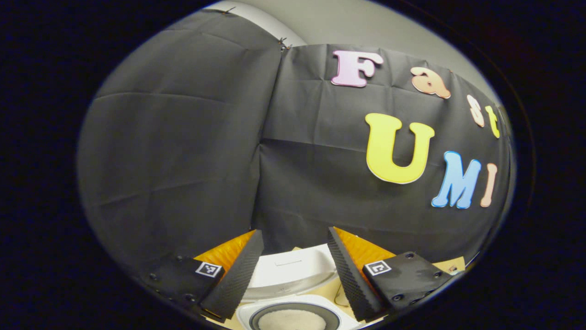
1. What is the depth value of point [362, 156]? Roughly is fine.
61 cm
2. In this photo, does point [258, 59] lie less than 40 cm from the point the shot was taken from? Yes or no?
no
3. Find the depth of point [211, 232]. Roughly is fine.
60 cm
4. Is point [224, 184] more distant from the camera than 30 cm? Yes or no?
yes
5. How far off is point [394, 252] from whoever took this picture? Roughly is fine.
55 cm
